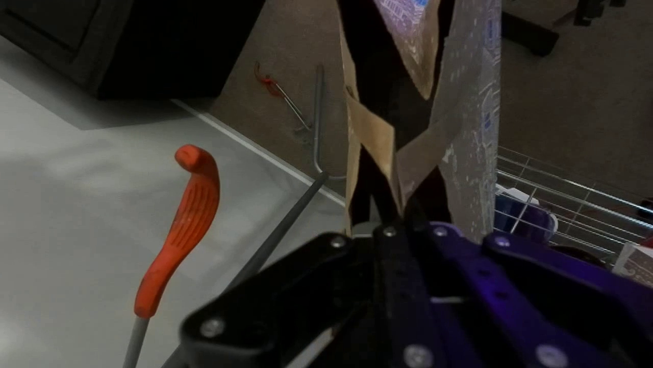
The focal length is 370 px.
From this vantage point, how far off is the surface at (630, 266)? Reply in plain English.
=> 59.8 cm, roughly.
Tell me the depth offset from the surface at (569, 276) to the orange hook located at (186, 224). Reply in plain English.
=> 15.6 cm, approximately.
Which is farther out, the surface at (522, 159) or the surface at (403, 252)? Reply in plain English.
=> The surface at (522, 159) is more distant.
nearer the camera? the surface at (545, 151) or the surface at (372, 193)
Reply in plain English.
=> The surface at (372, 193).
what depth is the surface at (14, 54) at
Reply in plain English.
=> Depth: 130.3 cm.
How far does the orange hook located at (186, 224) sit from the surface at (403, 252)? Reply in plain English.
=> Looks like 19.1 cm.
